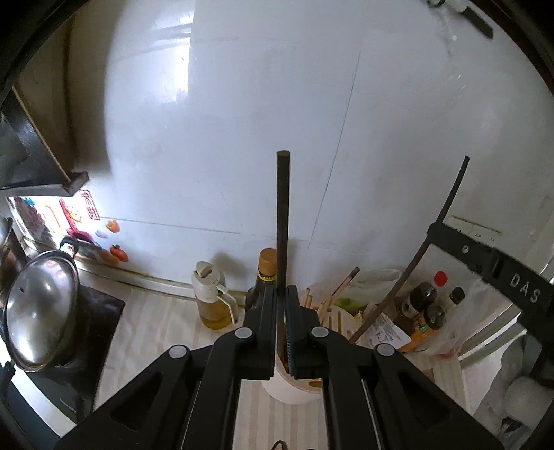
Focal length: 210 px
Of the spot at (186, 226) and the white cylindrical utensil holder at pixel (294, 391), the one in front from the camera's view is the white cylindrical utensil holder at pixel (294, 391).
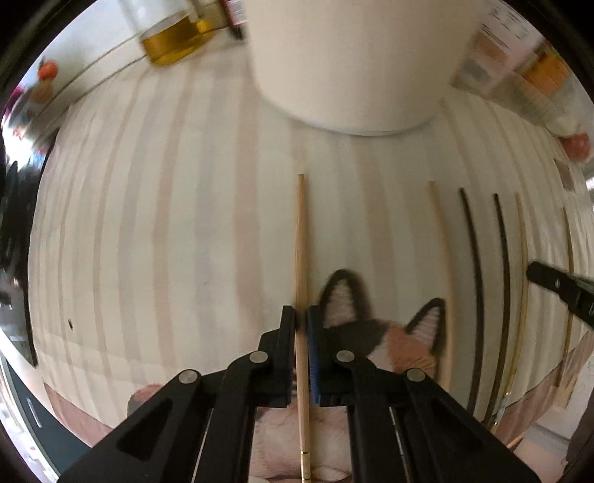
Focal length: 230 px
Of the white utensil holder at pixel (356, 62) and the striped mat at pixel (185, 207), the one in front from the camera's view is the white utensil holder.
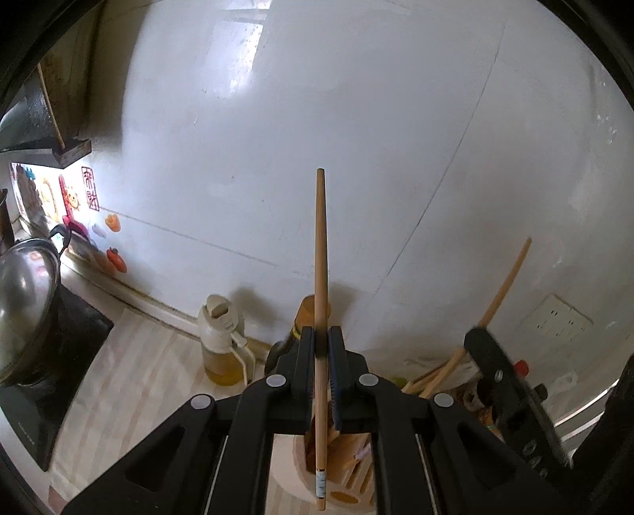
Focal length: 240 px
Of the pale counter at pixel (131, 380) and the white tiled wall at pixel (357, 159), the one in front from the camera's view is the white tiled wall.
